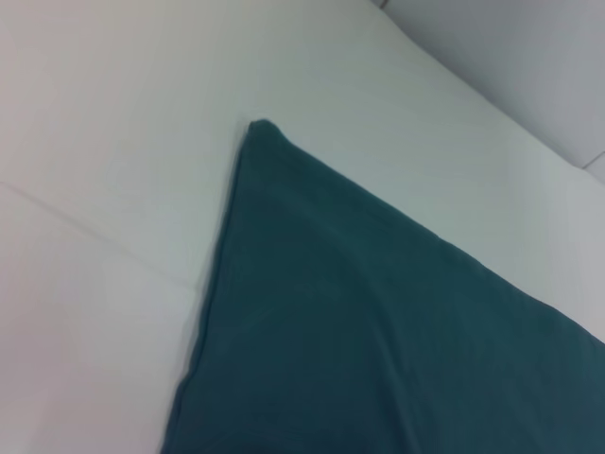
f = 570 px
Input: Checking: how far is point <371, 355> from my camera right now? Answer in inches. Return JSON.
Output: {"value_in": 13.8}
Input: Say the depth of point <436, 276>. Answer in inches. Return JSON.
Output: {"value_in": 17.6}
Input: Relative to the camera, is point <592, 154> farther off than point <445, 160>? Return JSON.
Output: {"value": true}
